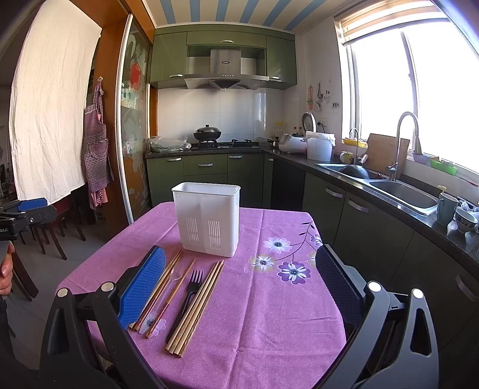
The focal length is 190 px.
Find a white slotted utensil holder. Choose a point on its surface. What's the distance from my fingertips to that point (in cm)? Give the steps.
Where the fingertips would meet: at (239, 248), depth ≈ 12.9 cm
White slotted utensil holder: at (208, 220), depth ≈ 38.3 cm
Ahead = object depth - fingertip depth = 38.3 - 12.9 = 25.4 cm
Right of the fingertips ≈ -6.3 cm
Down from the fingertips ≈ 1.1 cm
Total distance = √(ahead² + right² + down²) = √(25.4² + (-6.3)² + 1.1²) = 26.2 cm
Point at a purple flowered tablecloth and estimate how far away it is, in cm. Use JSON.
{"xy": [269, 314], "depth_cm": 26.3}
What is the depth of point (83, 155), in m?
1.02
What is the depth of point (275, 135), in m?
2.39
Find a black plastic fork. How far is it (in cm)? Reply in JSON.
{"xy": [190, 292], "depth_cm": 30.6}
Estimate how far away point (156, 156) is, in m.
1.76
